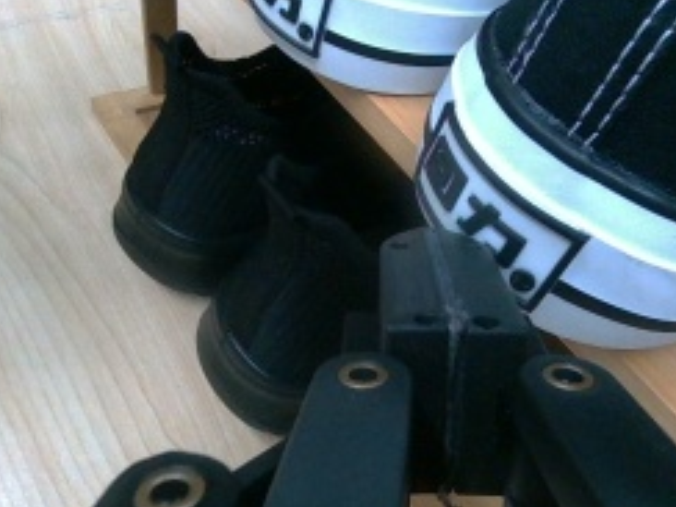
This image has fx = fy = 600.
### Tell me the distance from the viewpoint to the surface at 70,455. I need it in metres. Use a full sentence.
In this image, the depth of the surface at 70,455 is roughly 0.266 metres.

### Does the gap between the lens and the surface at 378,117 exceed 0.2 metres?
Nope.

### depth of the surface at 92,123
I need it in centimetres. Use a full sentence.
The depth of the surface at 92,123 is 38.9 centimetres.

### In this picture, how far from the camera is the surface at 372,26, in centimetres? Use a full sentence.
The surface at 372,26 lies at roughly 13.6 centimetres from the camera.

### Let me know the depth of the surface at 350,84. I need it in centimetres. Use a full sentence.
Measured from the camera, the surface at 350,84 is 14.9 centimetres away.

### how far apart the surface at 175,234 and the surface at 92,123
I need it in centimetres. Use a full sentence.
The direct distance between the surface at 175,234 and the surface at 92,123 works out to 15.1 centimetres.

